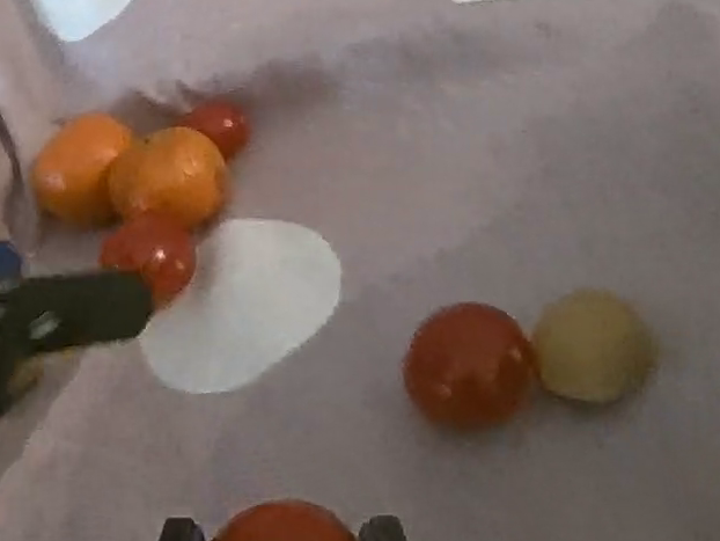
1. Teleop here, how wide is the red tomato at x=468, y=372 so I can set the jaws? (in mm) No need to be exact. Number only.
30
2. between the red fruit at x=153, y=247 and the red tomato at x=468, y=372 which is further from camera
red fruit
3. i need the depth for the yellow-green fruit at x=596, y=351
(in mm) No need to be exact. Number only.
140
